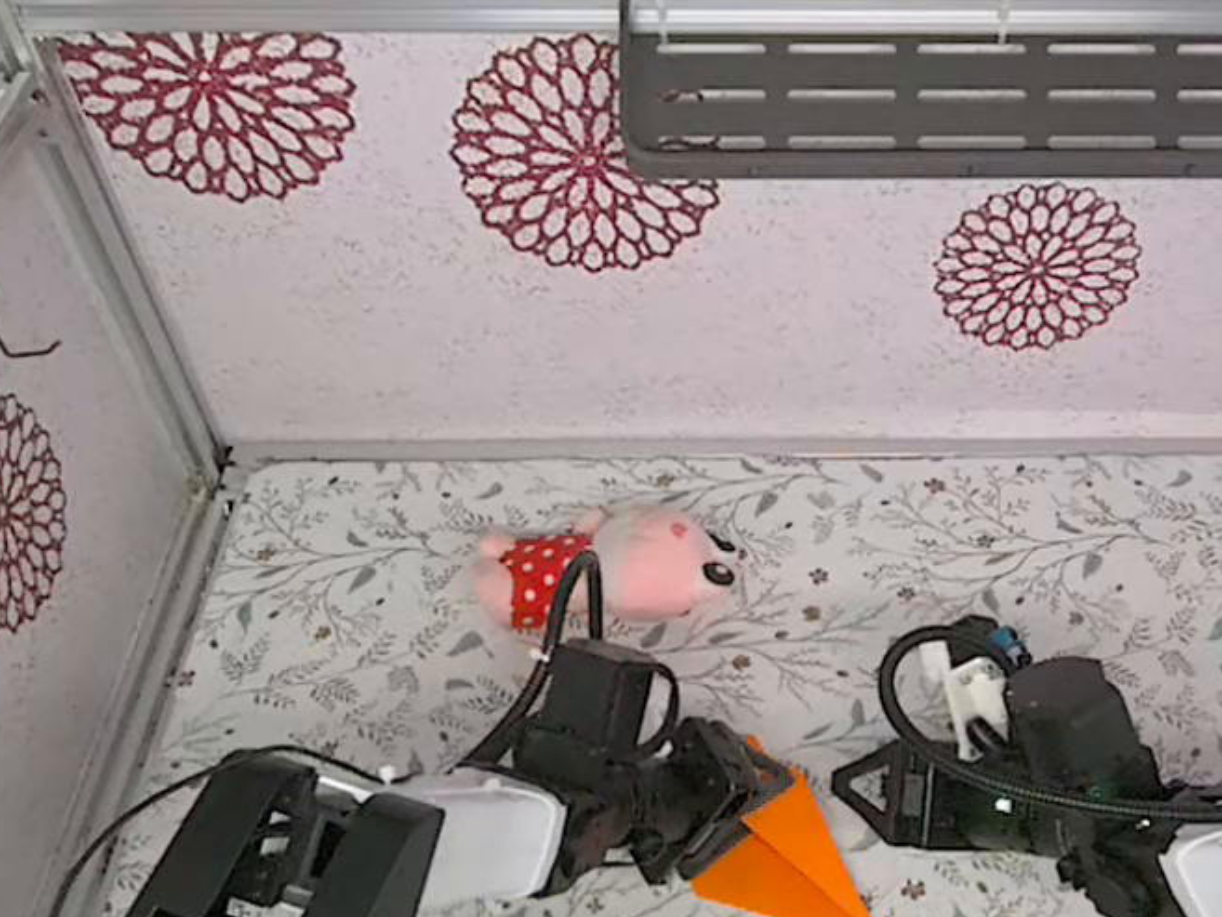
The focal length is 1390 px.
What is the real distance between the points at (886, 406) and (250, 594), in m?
0.57
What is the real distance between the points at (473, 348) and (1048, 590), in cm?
53.3
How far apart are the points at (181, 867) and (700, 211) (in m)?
0.72
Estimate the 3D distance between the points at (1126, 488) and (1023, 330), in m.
0.17
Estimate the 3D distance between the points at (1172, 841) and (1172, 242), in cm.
60.8
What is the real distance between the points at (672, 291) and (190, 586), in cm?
48.1
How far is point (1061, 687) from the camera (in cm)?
76.2
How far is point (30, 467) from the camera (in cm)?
101.7
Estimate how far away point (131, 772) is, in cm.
105.3
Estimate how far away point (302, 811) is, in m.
0.57
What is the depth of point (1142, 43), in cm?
96.9
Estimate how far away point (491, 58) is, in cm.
99.8
